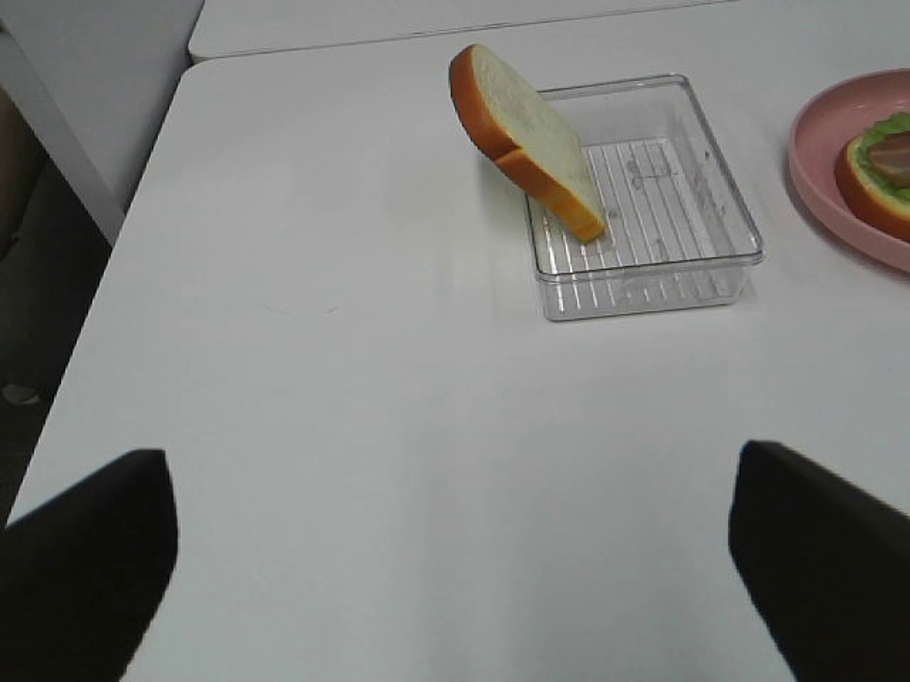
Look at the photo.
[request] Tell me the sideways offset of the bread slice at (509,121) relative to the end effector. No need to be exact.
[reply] right: 40 mm
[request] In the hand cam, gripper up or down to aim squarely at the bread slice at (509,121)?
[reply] up
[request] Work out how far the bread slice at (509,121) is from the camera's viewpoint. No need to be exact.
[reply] approx. 433 mm
